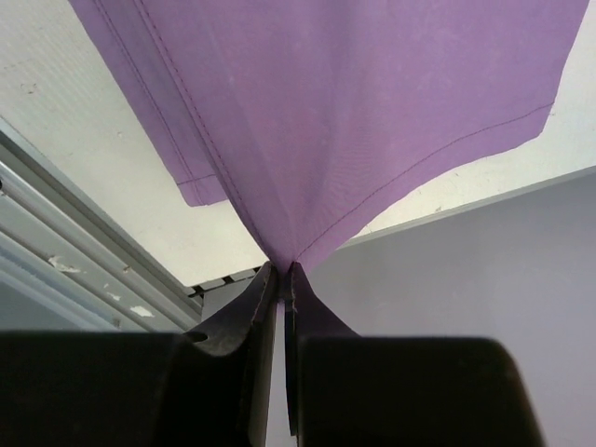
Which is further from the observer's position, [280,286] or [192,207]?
[192,207]

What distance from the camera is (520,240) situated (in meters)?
0.27

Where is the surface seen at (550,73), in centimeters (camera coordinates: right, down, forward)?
(12.6, -7.8, 18.0)

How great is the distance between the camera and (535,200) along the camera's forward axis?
25.5cm

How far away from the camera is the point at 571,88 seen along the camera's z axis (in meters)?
0.19

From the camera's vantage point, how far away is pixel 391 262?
0.29m

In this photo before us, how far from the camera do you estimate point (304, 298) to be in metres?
0.10

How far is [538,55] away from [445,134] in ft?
0.17

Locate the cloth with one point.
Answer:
(354, 112)

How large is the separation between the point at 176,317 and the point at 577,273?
315mm

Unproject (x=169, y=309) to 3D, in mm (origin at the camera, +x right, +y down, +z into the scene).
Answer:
(-112, 70, 317)

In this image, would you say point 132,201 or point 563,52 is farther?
point 132,201

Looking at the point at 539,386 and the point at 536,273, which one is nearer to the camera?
the point at 539,386

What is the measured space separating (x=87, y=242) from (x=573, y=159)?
32.3 cm

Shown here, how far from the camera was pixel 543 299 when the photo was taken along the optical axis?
247 millimetres

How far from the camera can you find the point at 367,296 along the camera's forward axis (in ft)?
0.96

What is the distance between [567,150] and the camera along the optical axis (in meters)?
0.22

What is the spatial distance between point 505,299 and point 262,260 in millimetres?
177
